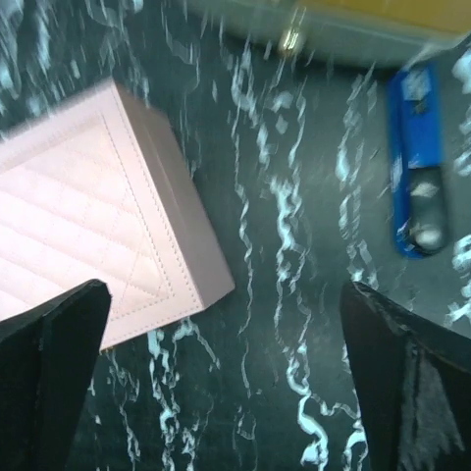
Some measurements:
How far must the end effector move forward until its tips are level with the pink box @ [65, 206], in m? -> about 0.135 m
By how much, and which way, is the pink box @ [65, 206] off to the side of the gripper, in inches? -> left 4.7 in
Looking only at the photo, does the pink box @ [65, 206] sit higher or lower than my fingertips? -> higher
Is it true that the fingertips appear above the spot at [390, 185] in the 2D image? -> no
